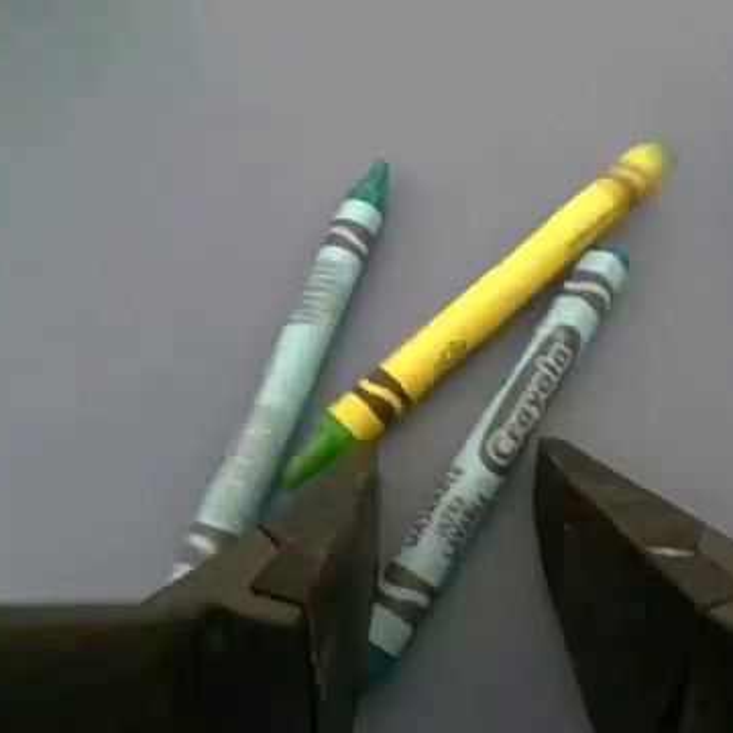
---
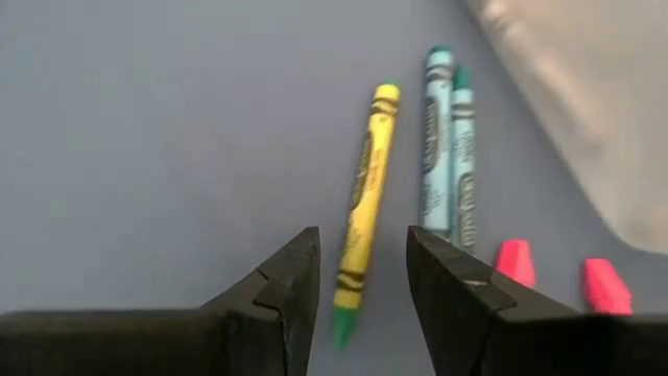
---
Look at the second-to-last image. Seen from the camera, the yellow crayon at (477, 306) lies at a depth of 116 millimeters.
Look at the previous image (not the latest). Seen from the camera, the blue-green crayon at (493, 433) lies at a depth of 109 millimeters.
